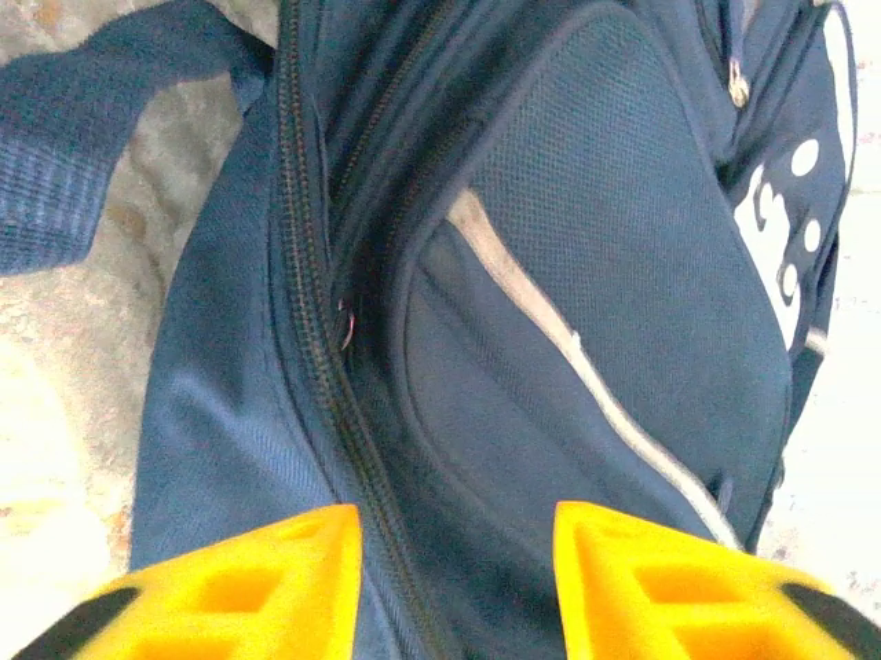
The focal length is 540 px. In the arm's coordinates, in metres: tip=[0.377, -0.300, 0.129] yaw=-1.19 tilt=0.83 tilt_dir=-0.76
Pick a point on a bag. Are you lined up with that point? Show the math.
Bag: pixel (580, 274)
Going straight down, the gripper lands at: (371, 491)
Offset right in the picture ≈ 0.088 m
Offset up in the picture ≈ 0.041 m
Picture right, in the arm's axes = (cos(yaw), sin(yaw)) = (cos(-1.19), sin(-1.19)) = (0.372, -0.928)
Picture up, in the arm's axes = (-sin(yaw), cos(yaw)) = (0.928, 0.372)
Move = offset right × picture right + offset up × picture up = 0.088 × (0.372, -0.928) + 0.041 × (0.928, 0.372) = (0.071, -0.066) m
Target = tip + move = (0.377, -0.300) + (0.071, -0.066) = (0.448, -0.366) m
Length of the move = √(0.071² + (-0.066)²) = 0.097 m
Lined up (within 0.02 m)? 0.097 ≥ 0.02, so no
